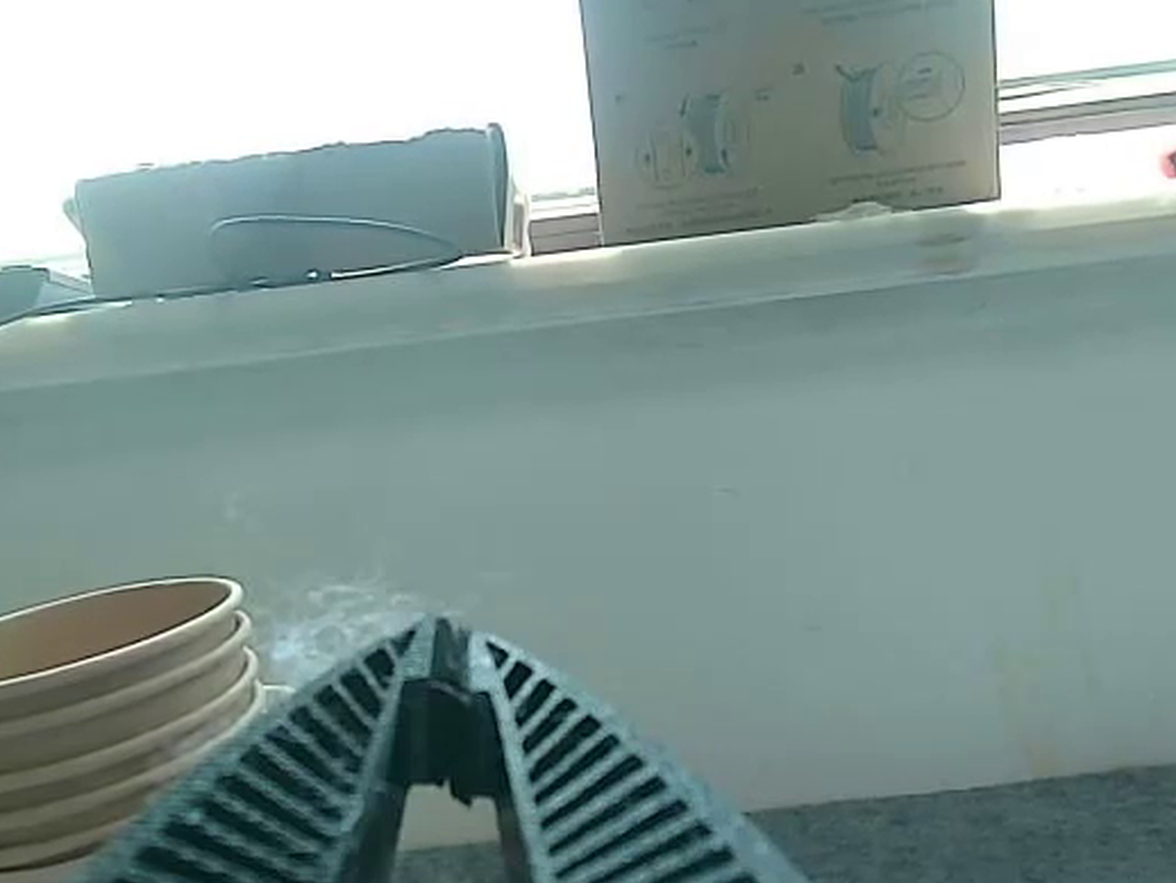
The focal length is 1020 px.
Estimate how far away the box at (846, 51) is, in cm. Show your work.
Real size ~ 18.0 cm
Edge pixels: (588, 75), (995, 38)
Size in pixels = sqrt((995 - 588)**2 + (75 - 38)**2) = 409 px
Distance from the camera = focal length * real size / size in pixels = 1020 * 18.0 / 409 = 44.9 cm
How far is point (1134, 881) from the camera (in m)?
0.392
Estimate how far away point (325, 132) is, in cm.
83.7
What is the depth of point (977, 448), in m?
0.468
